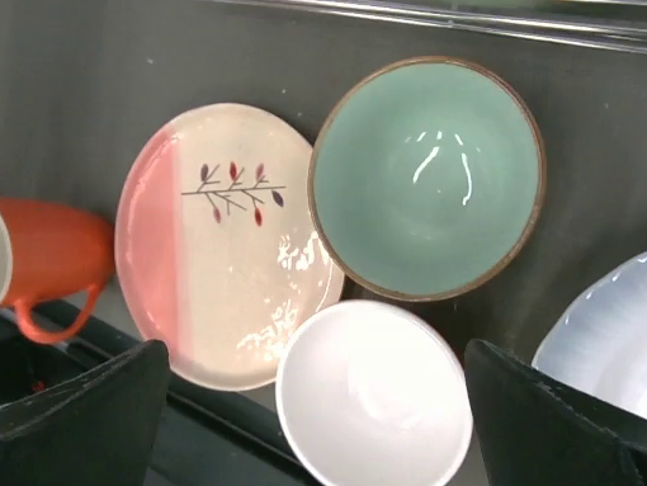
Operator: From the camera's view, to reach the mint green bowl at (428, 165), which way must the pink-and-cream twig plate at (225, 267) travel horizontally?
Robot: right
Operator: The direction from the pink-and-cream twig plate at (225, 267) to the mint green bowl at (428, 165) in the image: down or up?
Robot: up
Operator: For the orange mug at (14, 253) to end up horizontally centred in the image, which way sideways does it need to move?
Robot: right
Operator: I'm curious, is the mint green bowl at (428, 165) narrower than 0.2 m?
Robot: yes
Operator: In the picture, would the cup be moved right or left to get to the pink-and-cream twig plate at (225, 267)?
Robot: left
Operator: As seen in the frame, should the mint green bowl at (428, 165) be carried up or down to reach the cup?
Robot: down
